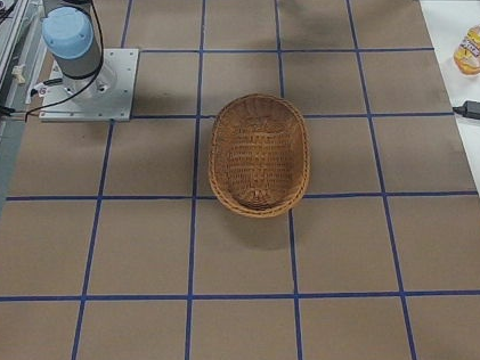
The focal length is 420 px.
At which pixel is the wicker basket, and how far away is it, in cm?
(260, 157), 109.2 cm
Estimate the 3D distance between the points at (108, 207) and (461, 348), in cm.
85.9
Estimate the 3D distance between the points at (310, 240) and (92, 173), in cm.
58.2
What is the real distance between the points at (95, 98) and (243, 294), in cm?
67.0
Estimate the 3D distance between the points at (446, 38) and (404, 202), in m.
0.686
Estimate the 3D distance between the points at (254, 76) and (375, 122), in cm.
37.1
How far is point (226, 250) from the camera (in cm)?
99.7
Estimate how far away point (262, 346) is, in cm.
89.3
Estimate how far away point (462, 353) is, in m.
0.883
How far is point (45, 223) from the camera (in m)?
1.029
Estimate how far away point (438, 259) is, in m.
0.978
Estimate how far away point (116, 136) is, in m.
1.152
